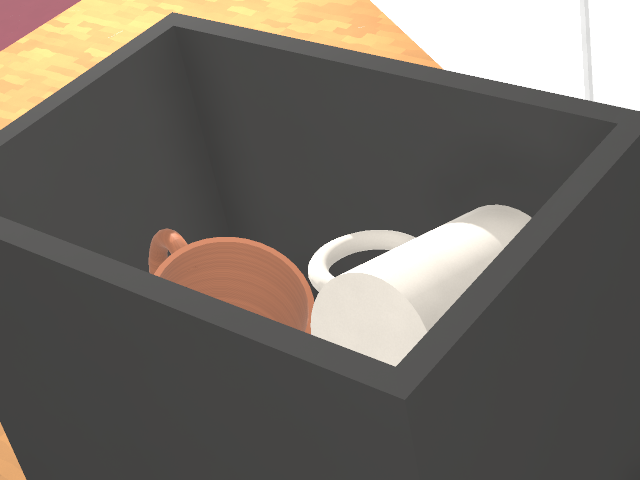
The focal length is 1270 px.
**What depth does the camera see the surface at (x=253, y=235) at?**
79.1cm

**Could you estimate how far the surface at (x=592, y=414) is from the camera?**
59.4cm

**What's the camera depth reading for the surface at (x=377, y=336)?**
54.6cm

